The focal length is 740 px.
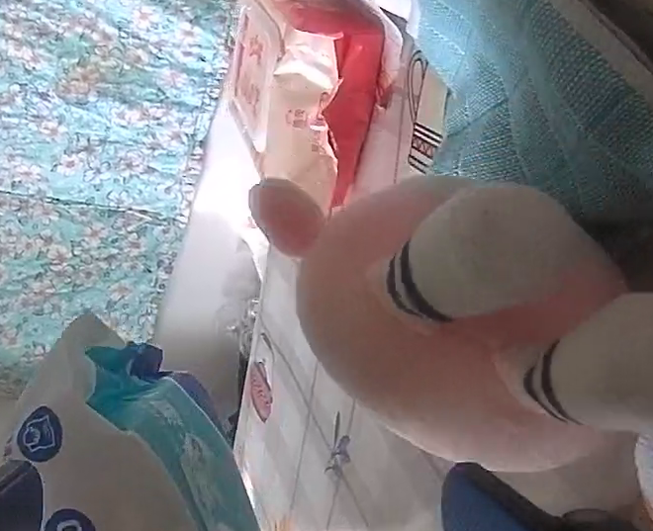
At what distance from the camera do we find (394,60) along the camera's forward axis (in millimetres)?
303

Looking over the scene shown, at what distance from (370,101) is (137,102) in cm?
164.3

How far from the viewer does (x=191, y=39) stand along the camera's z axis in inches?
70.14

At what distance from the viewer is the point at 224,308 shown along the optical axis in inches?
86.24

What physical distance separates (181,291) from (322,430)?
69.68 inches

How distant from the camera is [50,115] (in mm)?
1813

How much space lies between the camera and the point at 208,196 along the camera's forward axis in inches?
78.88

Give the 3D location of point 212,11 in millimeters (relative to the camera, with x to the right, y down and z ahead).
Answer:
(-271, -634, 1740)

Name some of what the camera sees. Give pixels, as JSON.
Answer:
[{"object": "pink plush toy", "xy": [425, 330]}, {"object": "folded teal cloth", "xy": [534, 93]}]

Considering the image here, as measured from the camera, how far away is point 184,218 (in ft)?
6.643

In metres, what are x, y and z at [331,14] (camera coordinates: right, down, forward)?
(0.004, -0.107, 0.302)

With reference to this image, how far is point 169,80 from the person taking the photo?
183.0 centimetres

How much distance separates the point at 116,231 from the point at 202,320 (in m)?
0.389

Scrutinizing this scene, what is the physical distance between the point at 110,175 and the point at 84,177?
0.233 ft

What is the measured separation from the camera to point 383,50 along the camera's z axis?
0.306 meters
